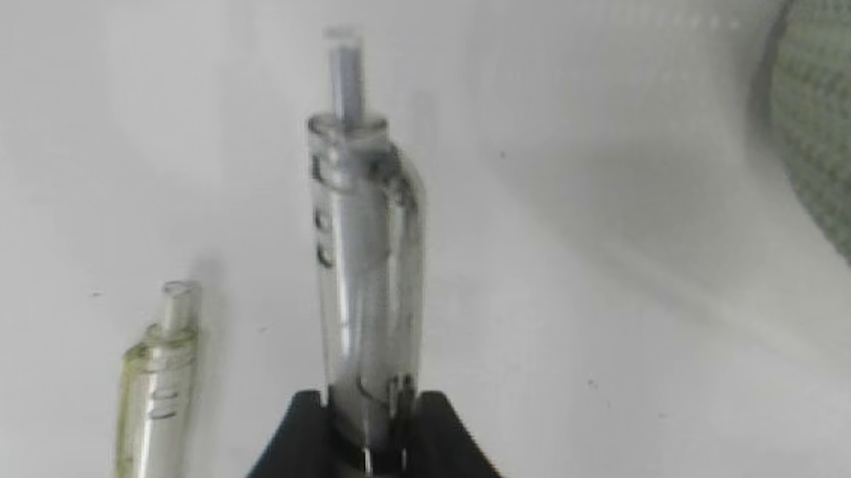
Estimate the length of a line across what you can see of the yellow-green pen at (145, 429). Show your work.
True span ~ 1.5 cm
Edges: (116, 427), (185, 434)
Span in pixels = sqrt((185 - 116)**2 + (434 - 427)**2) = 69 px
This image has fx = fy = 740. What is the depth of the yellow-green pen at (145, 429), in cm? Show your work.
Distance from the camera = focal length * true span / span in pixels = 740 * 1.5 / 69 = 16.1 cm
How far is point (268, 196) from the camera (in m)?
0.154
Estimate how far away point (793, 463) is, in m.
0.172
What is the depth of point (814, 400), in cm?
16.6
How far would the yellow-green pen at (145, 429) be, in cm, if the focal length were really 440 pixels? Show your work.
Distance from the camera = focal length * true span / span in pixels = 440 * 1.5 / 69 = 9.6 cm
